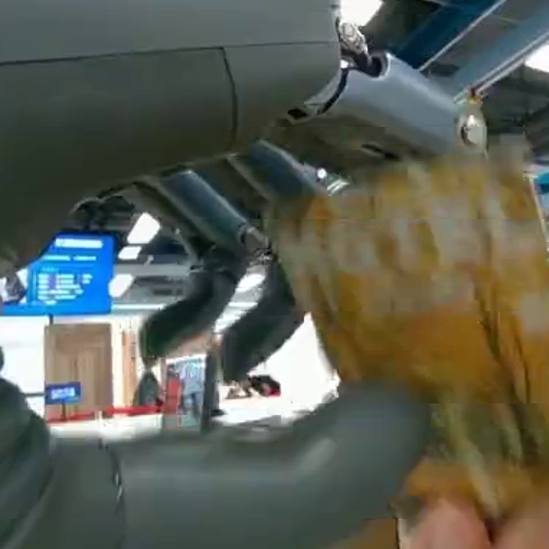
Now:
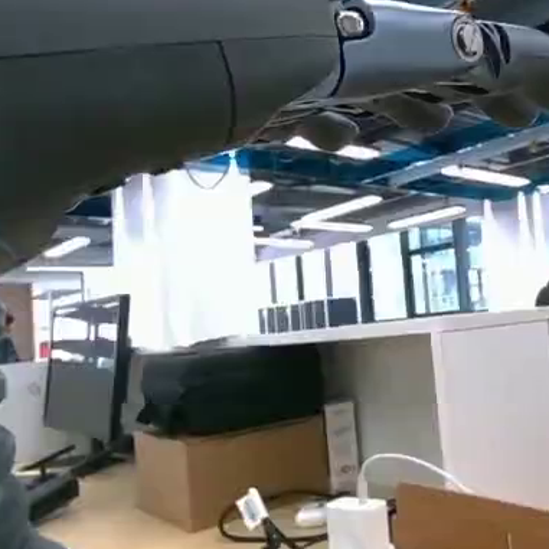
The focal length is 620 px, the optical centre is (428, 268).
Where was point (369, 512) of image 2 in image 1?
out of view
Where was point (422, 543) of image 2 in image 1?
out of view
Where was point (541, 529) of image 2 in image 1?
out of view
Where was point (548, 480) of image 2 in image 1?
out of view
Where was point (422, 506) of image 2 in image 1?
out of view
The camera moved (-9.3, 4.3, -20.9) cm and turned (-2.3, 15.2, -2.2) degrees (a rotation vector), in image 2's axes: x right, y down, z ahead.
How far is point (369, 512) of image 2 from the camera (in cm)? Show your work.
Match in image 1: out of view, so can't triangulate
Estimated depth ≈ 53.0 cm
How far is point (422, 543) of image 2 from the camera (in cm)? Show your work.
Match in image 1: out of view, so can't triangulate
Estimated depth ≈ 39.5 cm
